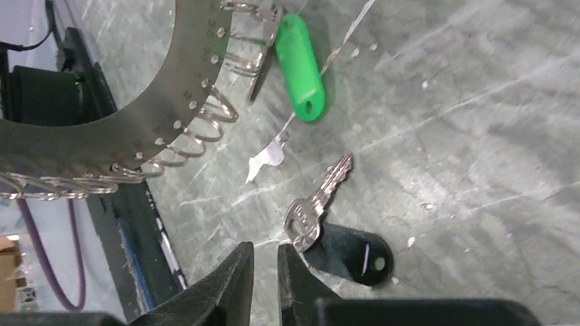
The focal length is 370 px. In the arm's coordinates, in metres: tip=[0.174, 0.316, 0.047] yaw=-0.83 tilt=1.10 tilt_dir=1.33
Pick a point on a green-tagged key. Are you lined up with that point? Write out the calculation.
Green-tagged key: pixel (295, 49)
Spot straight below the gripper: (323, 243)
Offset right in the picture ~ -0.007 m
Offset up in the picture ~ 0.088 m
Picture right, in the arm's axes = (cos(yaw), sin(yaw)) = (cos(-0.83), sin(-0.83)) = (0.675, -0.738)
Picture up, in the arm's axes = (-sin(yaw), cos(yaw)) = (0.738, 0.675)
Move = offset right * picture right + offset up * picture up = -0.007 * (0.675, -0.738) + 0.088 * (0.738, 0.675) = (0.060, 0.065) m
Goal = tip + move = (0.174, 0.316) + (0.060, 0.065) = (0.234, 0.381) m
Length of the move = sqrt(0.060**2 + 0.065**2) = 0.088 m
Lined up (within 0.02 m)? 0.088 >= 0.02, so no
